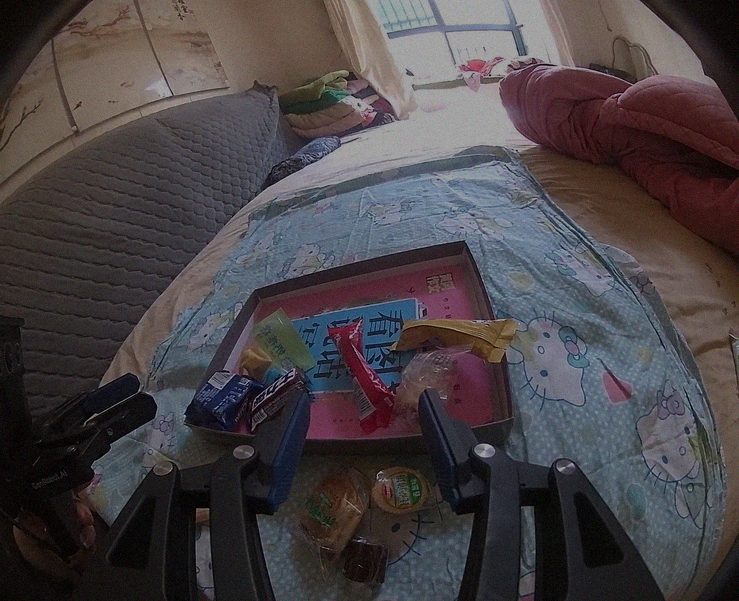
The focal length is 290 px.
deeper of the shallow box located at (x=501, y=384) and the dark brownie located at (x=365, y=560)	shallow box
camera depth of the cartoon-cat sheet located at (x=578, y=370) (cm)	18.7
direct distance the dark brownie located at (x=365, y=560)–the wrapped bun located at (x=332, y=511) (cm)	3.9
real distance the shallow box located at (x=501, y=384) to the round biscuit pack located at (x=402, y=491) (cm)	10.2
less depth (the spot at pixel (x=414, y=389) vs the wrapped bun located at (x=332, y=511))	wrapped bun located at (x=332, y=511)
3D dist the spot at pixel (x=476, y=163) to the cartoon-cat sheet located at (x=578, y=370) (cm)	55.6
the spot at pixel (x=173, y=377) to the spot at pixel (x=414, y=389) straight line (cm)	36.7
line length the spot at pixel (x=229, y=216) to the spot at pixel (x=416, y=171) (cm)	71.4
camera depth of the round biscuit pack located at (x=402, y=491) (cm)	15.5
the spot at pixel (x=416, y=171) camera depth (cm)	59.6
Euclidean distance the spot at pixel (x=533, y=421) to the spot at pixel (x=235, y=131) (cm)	145.4
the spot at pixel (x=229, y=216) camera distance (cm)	92.5
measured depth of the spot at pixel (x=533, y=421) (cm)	17.0
